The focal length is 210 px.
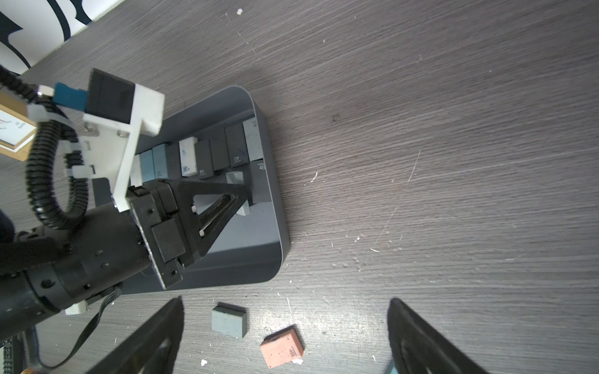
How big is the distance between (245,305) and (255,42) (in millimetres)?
300

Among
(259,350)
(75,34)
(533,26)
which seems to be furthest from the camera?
(75,34)

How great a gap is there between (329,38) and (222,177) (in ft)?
0.626

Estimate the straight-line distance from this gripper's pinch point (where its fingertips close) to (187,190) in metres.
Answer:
0.118

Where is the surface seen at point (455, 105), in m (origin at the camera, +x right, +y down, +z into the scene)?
(0.142, -0.066, 0.180)

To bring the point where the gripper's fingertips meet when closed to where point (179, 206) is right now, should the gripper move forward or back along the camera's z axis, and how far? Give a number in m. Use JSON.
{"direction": "forward", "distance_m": 0.063}

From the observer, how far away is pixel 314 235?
0.226 m

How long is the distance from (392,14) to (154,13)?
13.54 inches

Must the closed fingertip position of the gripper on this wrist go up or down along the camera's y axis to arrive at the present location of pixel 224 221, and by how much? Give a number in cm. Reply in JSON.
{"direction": "up", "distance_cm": 2.2}

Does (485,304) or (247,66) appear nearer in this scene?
(485,304)

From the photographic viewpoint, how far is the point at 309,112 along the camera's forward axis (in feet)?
0.745

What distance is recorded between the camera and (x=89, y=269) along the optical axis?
5.43 inches

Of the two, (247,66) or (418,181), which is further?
(247,66)

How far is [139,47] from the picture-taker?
0.335 meters

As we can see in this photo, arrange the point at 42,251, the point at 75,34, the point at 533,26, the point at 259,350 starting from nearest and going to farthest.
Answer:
the point at 42,251 < the point at 533,26 < the point at 259,350 < the point at 75,34

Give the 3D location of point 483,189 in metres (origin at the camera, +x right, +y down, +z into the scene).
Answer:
(0.160, 0.001, 0.173)

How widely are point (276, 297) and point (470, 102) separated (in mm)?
260

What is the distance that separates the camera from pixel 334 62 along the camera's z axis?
218 millimetres

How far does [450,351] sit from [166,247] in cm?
15.7

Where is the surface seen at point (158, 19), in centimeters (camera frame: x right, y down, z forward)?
(-19.9, -23.9, 31.8)

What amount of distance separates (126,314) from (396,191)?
0.444 m

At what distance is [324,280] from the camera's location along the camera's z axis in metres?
0.223

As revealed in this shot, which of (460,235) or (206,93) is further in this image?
(206,93)

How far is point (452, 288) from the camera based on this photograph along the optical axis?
0.181 meters

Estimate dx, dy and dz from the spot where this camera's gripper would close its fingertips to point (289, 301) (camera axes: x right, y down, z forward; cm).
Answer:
(-0.2, 7.0, 14.3)

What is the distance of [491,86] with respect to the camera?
0.560 ft

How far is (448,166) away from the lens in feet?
0.595
